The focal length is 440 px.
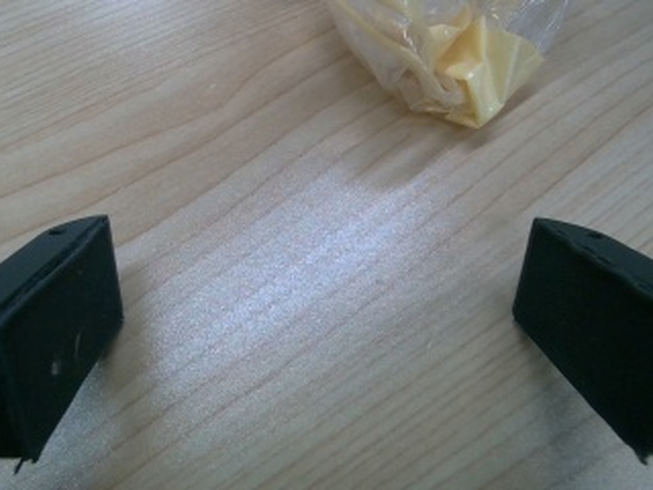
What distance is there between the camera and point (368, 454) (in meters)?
0.089

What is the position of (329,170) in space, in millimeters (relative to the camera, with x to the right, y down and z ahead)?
(1, -19, 114)

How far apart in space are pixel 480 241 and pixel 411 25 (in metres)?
0.054

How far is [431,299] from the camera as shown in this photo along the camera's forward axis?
0.103 meters

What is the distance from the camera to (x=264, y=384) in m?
0.093

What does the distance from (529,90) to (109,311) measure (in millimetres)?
125

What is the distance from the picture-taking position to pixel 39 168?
0.107m

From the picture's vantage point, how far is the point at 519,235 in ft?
0.367

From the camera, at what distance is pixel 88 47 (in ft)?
0.405

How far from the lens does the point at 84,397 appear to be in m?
0.088

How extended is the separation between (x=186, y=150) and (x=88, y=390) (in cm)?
6.2

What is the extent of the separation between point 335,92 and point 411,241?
4.8cm

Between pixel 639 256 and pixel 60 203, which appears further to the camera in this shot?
pixel 60 203

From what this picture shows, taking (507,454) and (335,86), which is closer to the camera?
(507,454)

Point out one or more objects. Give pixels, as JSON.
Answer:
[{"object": "small clear bag", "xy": [451, 54]}]

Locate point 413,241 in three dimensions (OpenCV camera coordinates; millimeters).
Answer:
(21, -1, 109)

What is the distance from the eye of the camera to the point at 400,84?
4.58 inches
